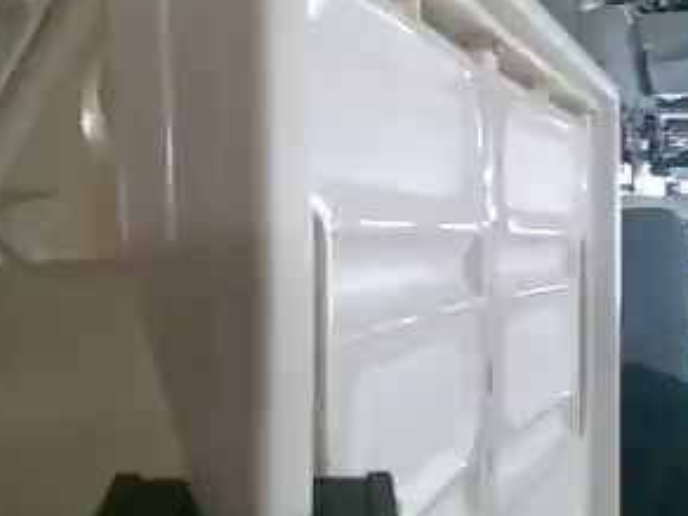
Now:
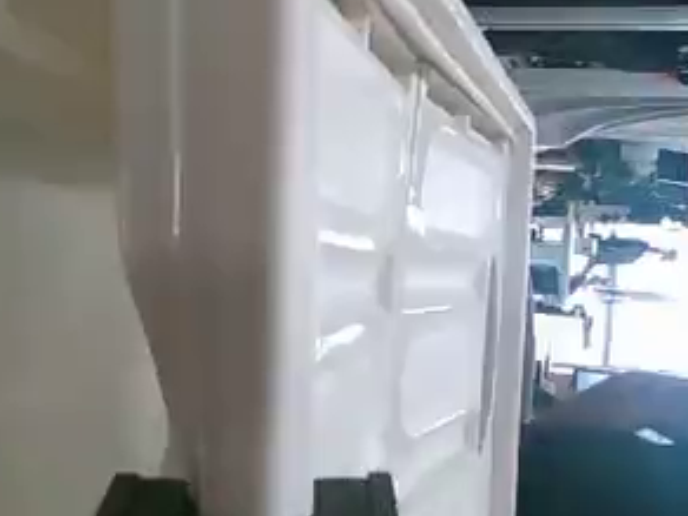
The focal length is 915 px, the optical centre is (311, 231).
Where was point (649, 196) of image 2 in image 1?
out of view
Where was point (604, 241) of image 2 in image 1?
out of view
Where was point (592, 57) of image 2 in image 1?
out of view
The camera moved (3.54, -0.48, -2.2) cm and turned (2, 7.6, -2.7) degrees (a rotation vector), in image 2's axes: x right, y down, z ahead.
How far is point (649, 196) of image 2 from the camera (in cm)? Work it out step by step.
In image 1: out of view, so can't triangulate
Depth ~ 616.2 cm
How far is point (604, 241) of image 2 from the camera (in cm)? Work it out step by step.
In image 1: out of view, so can't triangulate
Depth ~ 614.4 cm
